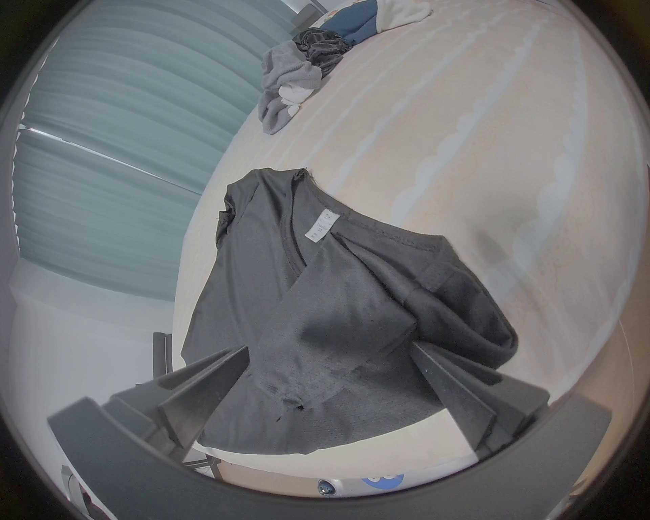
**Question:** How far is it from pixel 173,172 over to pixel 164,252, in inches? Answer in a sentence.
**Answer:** It's about 36 inches.

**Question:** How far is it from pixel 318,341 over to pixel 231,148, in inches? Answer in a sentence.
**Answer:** It's about 43 inches.

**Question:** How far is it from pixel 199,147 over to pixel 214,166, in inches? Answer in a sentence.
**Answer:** It's about 8 inches.

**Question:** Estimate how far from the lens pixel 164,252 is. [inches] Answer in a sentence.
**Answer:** The depth is 60 inches.

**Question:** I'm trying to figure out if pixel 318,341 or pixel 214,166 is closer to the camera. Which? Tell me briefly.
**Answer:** Going with pixel 318,341.

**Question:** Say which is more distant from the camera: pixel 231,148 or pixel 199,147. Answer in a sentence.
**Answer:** My answer is pixel 199,147.

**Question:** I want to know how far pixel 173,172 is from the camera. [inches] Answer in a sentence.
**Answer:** I'd estimate 43 inches.

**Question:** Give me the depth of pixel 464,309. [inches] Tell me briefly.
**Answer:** Roughly 3 inches.

